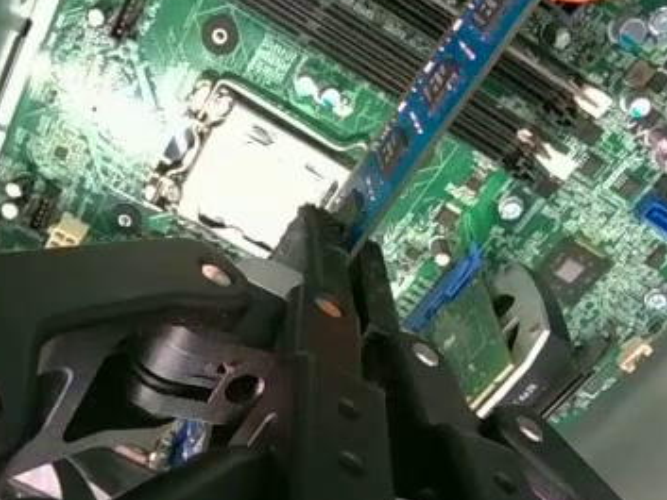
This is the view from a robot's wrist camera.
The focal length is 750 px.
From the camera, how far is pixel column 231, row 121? 25cm
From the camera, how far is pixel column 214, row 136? 25cm
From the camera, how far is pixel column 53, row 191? 27cm
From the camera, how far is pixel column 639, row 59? 25cm
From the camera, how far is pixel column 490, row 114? 25cm
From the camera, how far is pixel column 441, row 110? 16cm
